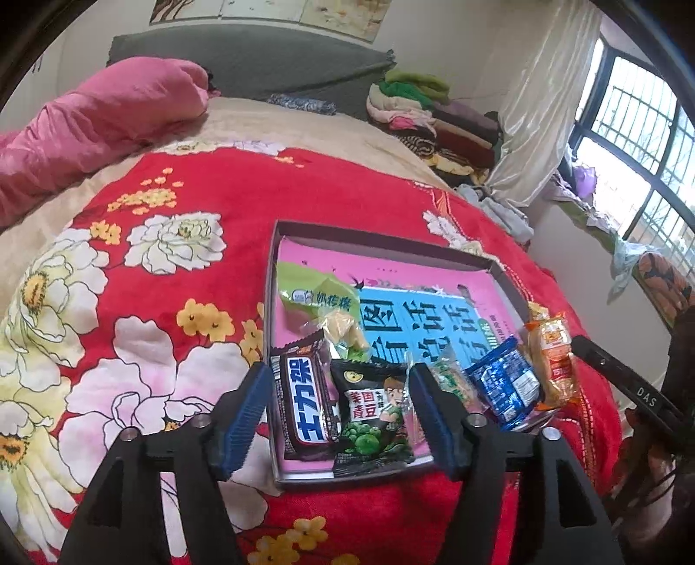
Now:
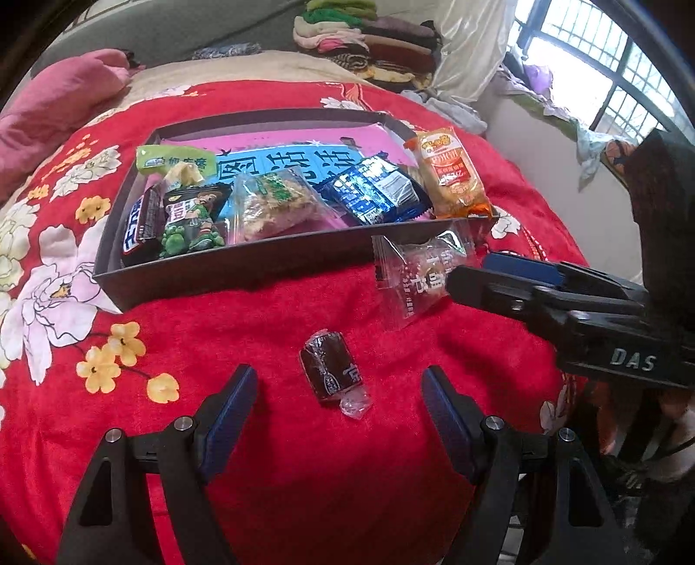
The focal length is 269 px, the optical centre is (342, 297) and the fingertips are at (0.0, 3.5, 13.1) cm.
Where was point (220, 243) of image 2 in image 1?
[409, 446]
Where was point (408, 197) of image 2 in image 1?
[534, 399]
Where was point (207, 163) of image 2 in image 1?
[352, 305]
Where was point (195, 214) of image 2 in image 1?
[391, 417]
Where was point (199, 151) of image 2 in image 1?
[343, 286]
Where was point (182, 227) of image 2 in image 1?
[378, 429]
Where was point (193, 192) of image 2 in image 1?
[375, 374]
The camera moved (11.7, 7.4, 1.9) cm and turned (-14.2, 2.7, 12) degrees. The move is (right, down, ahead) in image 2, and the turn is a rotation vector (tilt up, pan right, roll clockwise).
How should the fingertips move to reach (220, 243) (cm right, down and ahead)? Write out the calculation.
Same point in image 1: (409, 446)
Lens distortion: too large to triangulate
Estimated depth ≈ 14.0 cm
Right of the camera ≈ -7.0 cm
Down from the camera ≈ -3.1 cm
From the fingertips = (right, down, depth) − fingertips = (-7.0, -3.1, 14.0) − (0.0, 3.5, 13.1) = (-7.0, -6.6, 0.9) cm
Between the fingers? no
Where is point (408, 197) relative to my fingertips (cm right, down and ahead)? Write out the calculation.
Same point in image 1: (534, 399)
Lens distortion: too large to triangulate
Estimated depth ≈ 17.3 cm
Right of the camera ≈ 4.6 cm
Down from the camera ≈ -6.9 cm
From the fingertips = (right, down, depth) − fingertips = (4.6, -6.9, 17.3) − (0.0, 3.5, 13.1) = (4.6, -10.4, 4.2) cm
Between the fingers? no
